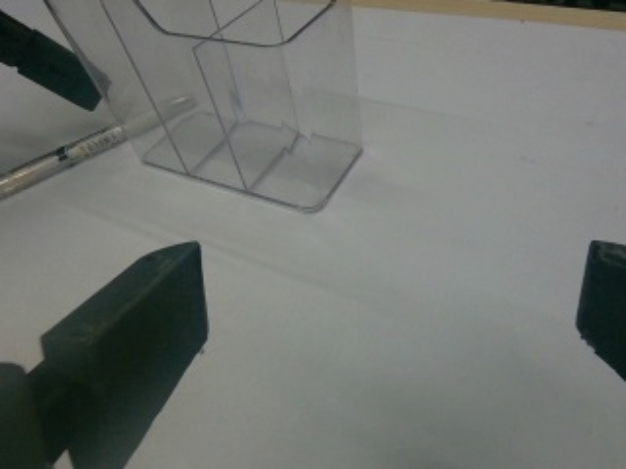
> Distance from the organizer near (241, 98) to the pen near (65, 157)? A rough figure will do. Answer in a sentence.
From the pen near (65, 157) to the organizer near (241, 98) it is 0.15 meters.
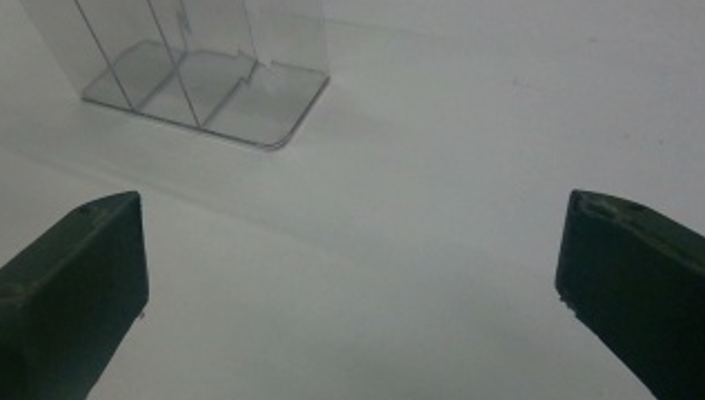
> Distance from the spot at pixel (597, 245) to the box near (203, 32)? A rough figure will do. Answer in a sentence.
From the box near (203, 32) to the spot at pixel (597, 245) it is 0.15 meters.
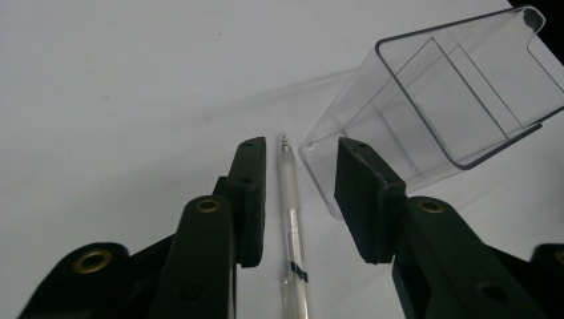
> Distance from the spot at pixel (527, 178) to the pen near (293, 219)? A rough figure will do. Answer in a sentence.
From the pen near (293, 219) to the spot at pixel (527, 178) it is 0.23 meters.
